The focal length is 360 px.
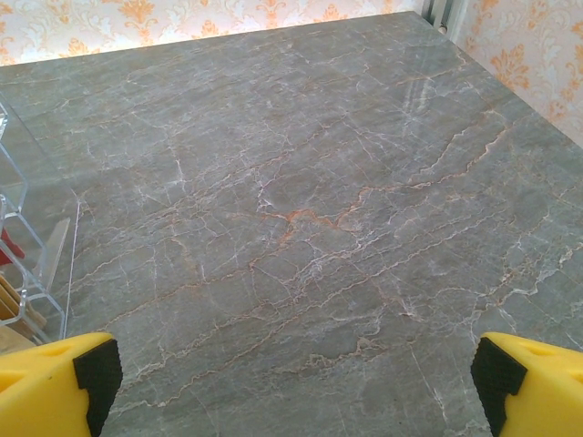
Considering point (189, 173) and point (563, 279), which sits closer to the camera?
point (563, 279)

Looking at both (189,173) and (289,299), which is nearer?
(289,299)

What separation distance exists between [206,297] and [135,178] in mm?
106

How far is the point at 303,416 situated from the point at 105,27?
41.4 cm

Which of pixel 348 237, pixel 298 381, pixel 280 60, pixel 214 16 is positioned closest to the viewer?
pixel 298 381

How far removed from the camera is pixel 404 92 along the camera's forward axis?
0.296 metres

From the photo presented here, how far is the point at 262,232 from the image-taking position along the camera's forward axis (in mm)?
204

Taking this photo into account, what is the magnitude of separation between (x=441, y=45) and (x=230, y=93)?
215 millimetres

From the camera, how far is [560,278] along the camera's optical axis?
18.2 centimetres

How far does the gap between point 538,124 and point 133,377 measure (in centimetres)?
31.0

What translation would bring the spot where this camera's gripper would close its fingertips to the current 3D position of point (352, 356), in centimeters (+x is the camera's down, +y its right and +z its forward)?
(2.8, 2.5, 6.5)

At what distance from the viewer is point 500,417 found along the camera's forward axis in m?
0.082

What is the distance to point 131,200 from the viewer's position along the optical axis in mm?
222

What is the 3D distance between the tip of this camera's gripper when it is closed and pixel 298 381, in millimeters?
69

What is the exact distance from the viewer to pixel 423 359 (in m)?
0.157

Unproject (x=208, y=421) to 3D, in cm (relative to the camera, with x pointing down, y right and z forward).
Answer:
(8.4, -3.5, 14.3)

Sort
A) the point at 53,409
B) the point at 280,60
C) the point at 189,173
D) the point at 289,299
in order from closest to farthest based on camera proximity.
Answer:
1. the point at 53,409
2. the point at 289,299
3. the point at 189,173
4. the point at 280,60

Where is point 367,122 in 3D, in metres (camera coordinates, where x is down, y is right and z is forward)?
(-0.071, 0.055, 0.269)

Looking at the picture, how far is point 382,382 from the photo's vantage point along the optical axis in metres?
0.151

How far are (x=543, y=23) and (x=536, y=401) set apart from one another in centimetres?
38.4

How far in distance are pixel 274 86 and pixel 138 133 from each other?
0.119 metres

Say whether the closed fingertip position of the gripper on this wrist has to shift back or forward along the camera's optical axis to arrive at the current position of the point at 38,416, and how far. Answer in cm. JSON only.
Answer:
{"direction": "back", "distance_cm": 2.7}

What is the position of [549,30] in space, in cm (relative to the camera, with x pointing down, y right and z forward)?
(-17.0, 23.4, 32.4)

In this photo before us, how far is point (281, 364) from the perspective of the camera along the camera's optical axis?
0.516ft

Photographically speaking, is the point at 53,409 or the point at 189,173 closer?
the point at 53,409

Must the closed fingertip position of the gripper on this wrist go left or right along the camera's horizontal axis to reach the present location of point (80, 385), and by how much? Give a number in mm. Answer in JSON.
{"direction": "left", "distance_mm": 48}

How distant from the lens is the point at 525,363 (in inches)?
2.89
